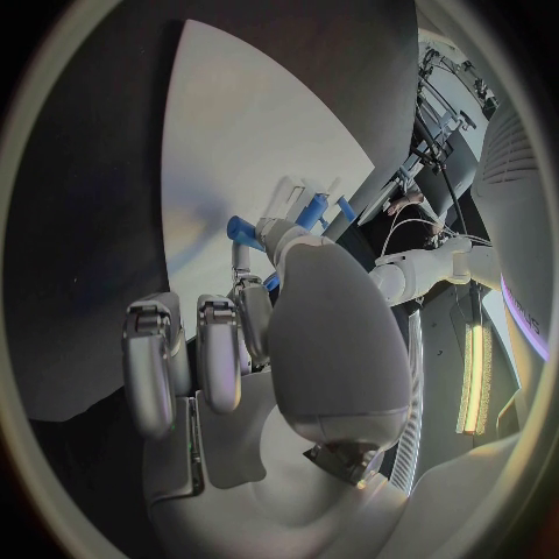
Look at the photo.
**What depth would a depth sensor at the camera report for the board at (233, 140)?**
8.0 cm

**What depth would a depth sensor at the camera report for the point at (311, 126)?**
10.5 cm

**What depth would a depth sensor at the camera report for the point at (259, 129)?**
8.5 cm

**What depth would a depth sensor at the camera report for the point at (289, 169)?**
13.3 cm

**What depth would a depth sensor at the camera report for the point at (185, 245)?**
11.8 cm

